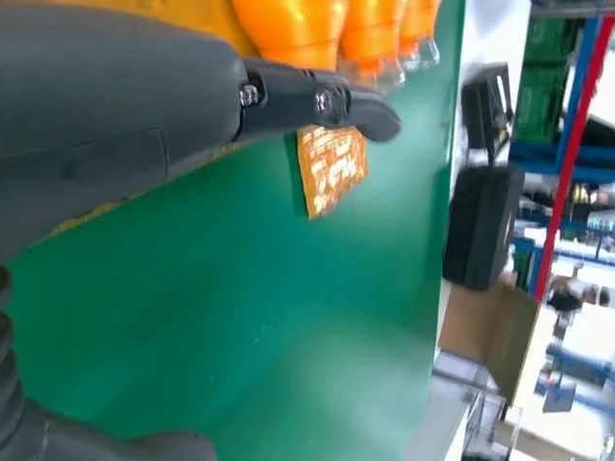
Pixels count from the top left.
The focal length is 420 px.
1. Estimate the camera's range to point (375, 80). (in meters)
0.374 meters.
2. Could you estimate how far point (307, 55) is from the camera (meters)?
0.275 meters.
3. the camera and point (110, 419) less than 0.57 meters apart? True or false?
True.
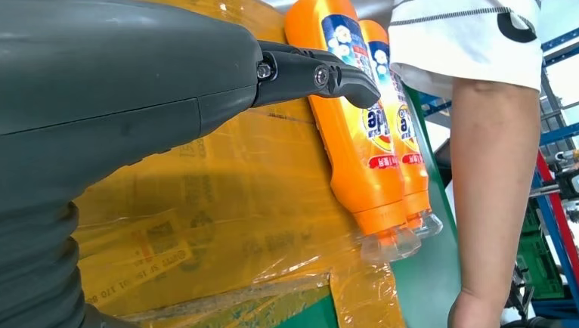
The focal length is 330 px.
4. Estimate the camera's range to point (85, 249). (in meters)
0.173 meters.
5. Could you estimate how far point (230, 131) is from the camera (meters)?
0.283 meters.
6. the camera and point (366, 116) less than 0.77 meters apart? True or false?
True.
